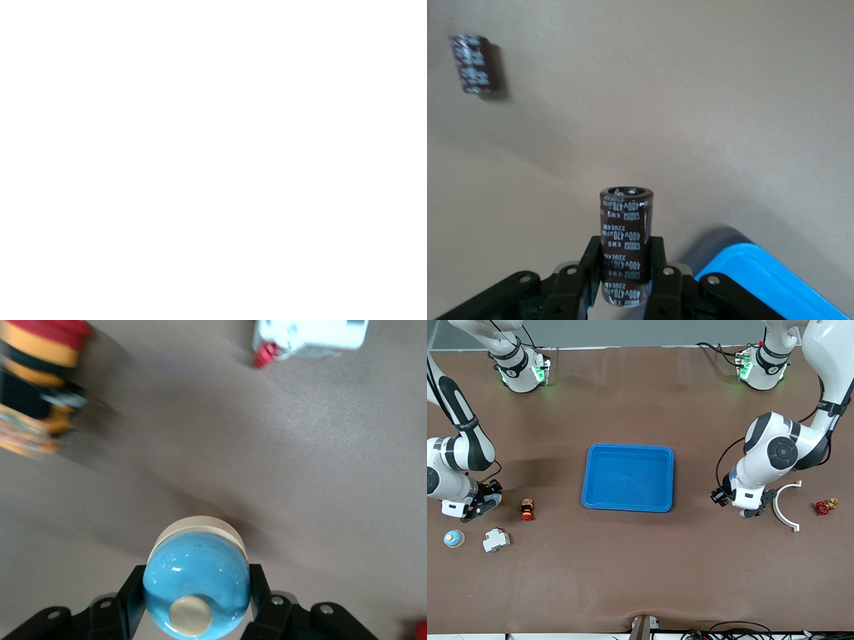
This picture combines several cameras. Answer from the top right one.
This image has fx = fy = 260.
Query: Jaw opening for the dark brown electrolytic capacitor seen at (x=624, y=230)? Answer in a sentence.
Result: My estimate is 2.5 centimetres.
Query: Compute the real length of the dark brown electrolytic capacitor seen at (x=624, y=230). Tell me briefly.
Result: Best guess, 6.4 centimetres.
Query: Distance of the dark brown electrolytic capacitor seen at (x=624, y=230) from the lens? Tell me briefly.
Result: Roughly 13.0 centimetres.
